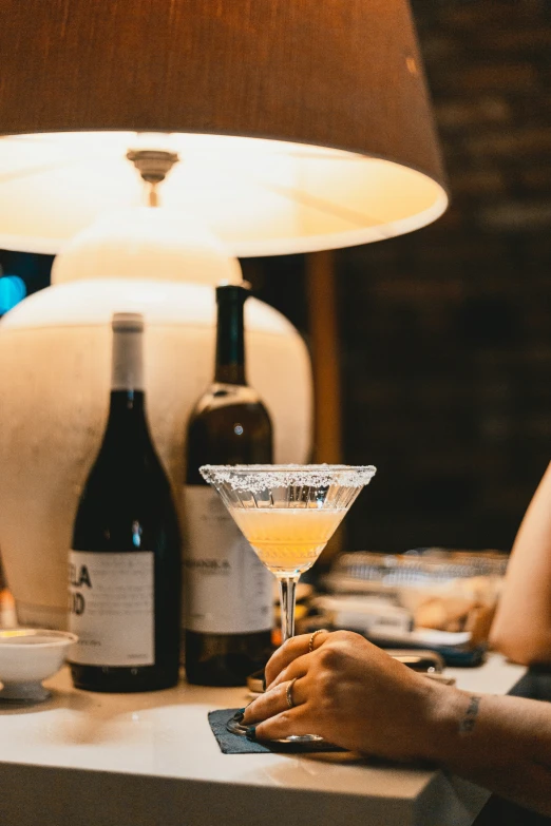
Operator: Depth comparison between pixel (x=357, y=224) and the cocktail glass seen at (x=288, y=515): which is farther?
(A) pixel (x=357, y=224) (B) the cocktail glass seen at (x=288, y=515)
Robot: A
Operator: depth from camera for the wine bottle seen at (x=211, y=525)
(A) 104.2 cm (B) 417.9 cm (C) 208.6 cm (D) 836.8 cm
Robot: A
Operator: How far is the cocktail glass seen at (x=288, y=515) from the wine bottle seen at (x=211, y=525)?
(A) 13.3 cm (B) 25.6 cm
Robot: A
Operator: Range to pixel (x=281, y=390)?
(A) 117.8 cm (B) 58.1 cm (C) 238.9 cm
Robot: A
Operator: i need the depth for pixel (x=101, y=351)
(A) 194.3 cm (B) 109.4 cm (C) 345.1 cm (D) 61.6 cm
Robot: B
